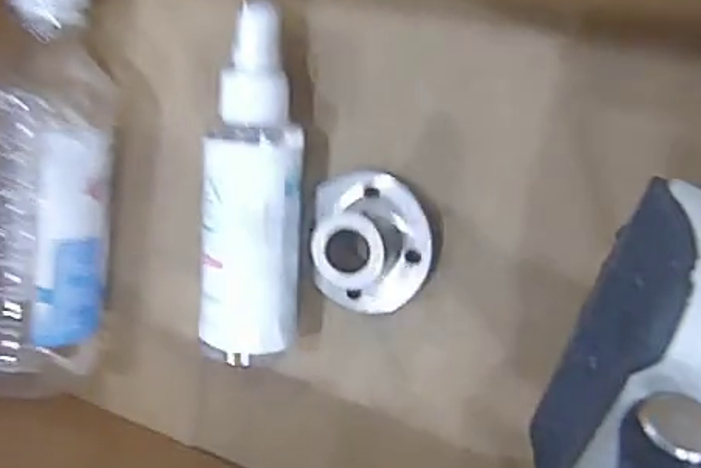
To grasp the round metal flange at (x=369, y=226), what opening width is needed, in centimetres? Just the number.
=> 4.7
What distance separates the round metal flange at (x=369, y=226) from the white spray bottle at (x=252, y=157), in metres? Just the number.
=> 0.050
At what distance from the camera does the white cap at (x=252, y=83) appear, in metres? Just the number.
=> 0.277
